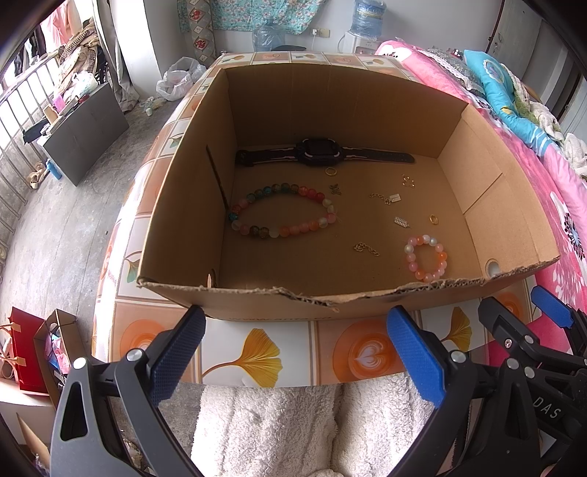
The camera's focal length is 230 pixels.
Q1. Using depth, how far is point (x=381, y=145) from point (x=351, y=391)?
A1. ~29.8 cm.

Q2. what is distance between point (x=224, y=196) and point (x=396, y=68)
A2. ~59.2 cm.

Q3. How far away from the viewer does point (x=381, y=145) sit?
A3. ~26.0 cm.

